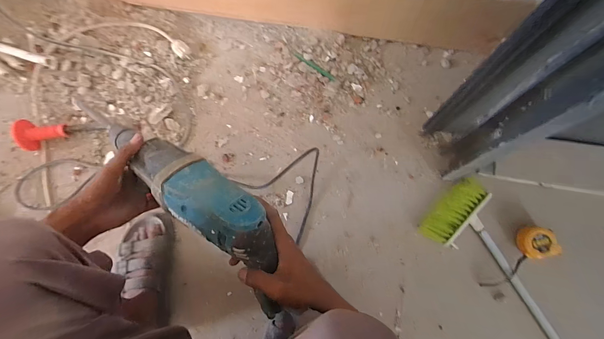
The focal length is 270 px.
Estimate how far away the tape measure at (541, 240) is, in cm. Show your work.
Edges: (516, 245), (560, 245)
Physical span ~ 9.7 cm
Span in pixels = 560 - 516 = 44 px
Distance = focal length * physical span / span in pixels = 270 * 9.7 / 44 = 59.5 cm
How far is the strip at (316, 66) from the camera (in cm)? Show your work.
Edges: (293, 53), (334, 80)
Physical span ~ 12.2 cm
Span in pixels = sqrt((334 - 293)**2 + (80 - 53)**2) = 49 px
Distance = focal length * physical span / span in pixels = 270 * 12.2 / 49 = 67.2 cm
